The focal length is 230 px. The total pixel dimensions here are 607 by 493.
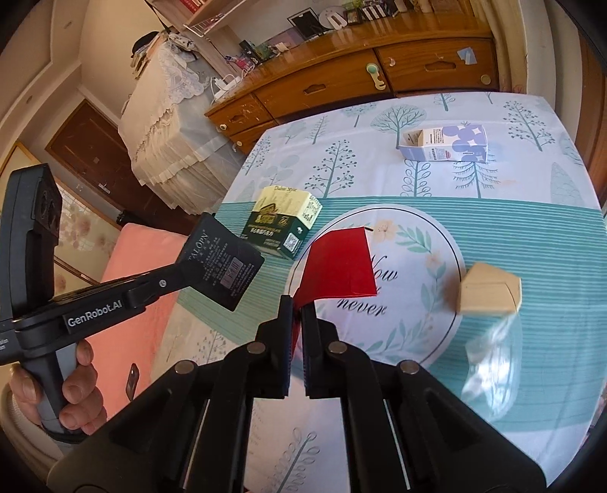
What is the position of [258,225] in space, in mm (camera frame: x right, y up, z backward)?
(-54, 17, -319)

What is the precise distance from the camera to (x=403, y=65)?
448 mm

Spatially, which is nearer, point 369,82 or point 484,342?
point 484,342

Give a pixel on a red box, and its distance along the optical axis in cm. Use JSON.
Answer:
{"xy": [338, 266], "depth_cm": 13.3}

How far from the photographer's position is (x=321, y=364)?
7.1 centimetres

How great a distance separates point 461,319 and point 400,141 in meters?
0.255

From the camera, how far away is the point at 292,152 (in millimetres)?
434

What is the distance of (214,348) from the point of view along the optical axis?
29.2 cm

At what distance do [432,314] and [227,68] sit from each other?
1.336 metres

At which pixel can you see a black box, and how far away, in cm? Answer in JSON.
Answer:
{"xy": [222, 262], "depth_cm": 19.1}

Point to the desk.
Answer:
(550, 243)

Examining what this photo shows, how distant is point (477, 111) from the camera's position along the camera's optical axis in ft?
0.789

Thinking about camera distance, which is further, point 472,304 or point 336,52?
point 336,52

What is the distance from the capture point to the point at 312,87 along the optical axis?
0.655 meters

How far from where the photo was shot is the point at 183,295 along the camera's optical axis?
15.68 inches

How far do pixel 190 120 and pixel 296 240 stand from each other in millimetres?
1106

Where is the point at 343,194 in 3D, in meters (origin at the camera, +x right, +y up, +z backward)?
(0.062, 0.058, -0.306)

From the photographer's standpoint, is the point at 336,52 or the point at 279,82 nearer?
the point at 336,52

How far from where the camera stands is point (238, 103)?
0.834 m

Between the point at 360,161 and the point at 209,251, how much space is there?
9.70 inches
